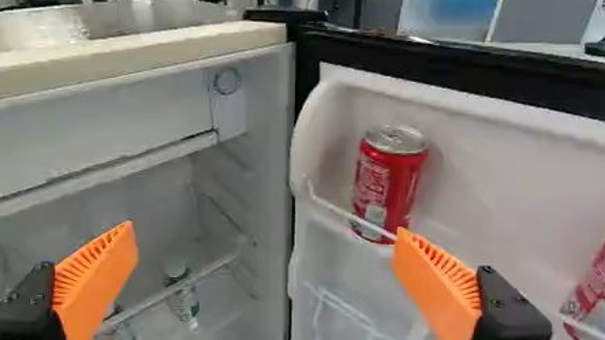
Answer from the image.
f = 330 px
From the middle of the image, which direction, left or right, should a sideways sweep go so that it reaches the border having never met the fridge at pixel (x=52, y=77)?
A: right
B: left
A
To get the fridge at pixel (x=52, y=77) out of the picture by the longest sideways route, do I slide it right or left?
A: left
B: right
B
